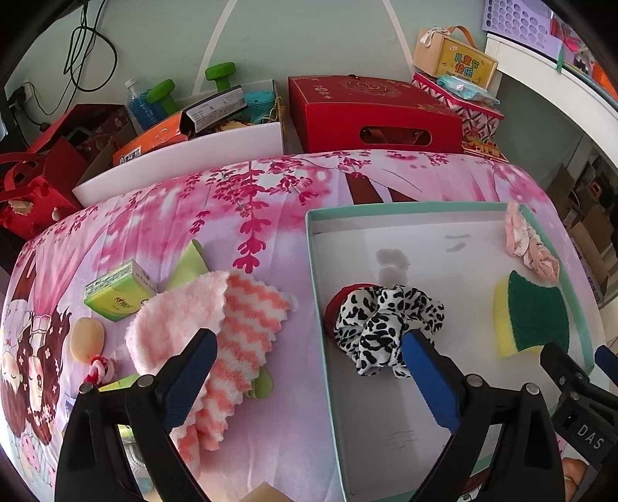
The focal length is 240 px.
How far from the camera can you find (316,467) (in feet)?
0.389

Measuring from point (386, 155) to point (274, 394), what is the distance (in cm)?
31.8

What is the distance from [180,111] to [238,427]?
0.380m

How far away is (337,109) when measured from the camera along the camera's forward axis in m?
0.323

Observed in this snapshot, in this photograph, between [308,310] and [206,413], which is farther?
[308,310]

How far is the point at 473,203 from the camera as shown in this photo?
209 mm

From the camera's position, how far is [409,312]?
13.2 cm

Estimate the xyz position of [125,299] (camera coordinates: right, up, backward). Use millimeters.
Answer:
(-160, -30, -162)

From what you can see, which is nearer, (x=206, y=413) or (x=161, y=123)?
(x=206, y=413)

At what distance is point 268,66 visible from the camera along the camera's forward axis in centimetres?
42.0

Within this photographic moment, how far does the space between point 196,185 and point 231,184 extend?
54 mm

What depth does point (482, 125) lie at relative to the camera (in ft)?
1.300

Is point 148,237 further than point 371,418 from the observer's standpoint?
Yes

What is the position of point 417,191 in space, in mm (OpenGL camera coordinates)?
(131, 89, -254)

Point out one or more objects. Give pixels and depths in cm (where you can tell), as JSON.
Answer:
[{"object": "towel", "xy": [216, 332]}, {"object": "scrunchie", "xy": [382, 324], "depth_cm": 11.5}]

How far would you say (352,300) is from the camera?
0.141 metres

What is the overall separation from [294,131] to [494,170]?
16.02 inches

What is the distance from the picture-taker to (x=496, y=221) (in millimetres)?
225
